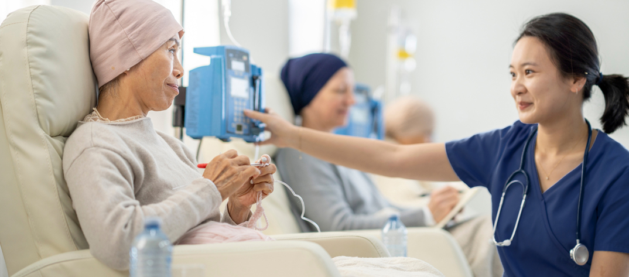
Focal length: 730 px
Prompt: Quick sanity check: the stethoscope at (578, 248) more than 8.5 feet out from the camera?
Response: no

Prompt: Camera-to-blue infusion pump at (224, 95) range (feet)? A rough figure will do. Leave out the unit.
Response: 6

Prompt: how far apart the stethoscope at (578, 248) and the navy blue head scarf at (308, 77)
Use feet. A rough figure will do. Leave out the unit.
Response: 3

Prompt: Please report the distance between the lens and the navy blue head scarf at (308, 77). Use feet. A rough figure will do. Leave out the unit.
Response: 7

Prompt: Camera distance of the spot at pixel (175, 211) (feet)? A rough figure will do. Leave out the unit.
Response: 4

Prompt: When you look at this photo, can you tell me which of the two, the spot at pixel (538, 157) or the spot at pixel (54, 211), is positioned farther away from the camera that took it?
Response: spot at pixel (538, 157)

